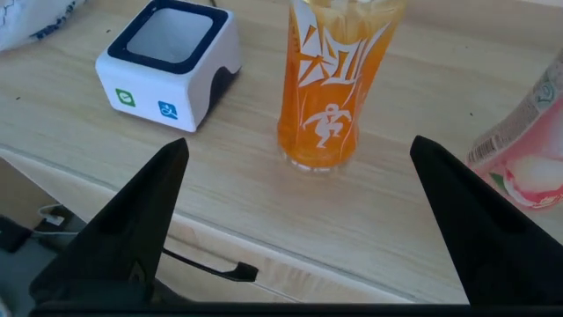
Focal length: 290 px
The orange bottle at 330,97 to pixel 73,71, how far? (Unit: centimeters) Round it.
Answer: About 31 centimeters.
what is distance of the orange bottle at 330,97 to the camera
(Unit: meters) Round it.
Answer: About 0.18 meters.
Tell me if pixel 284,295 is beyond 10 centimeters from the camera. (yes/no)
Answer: Yes.
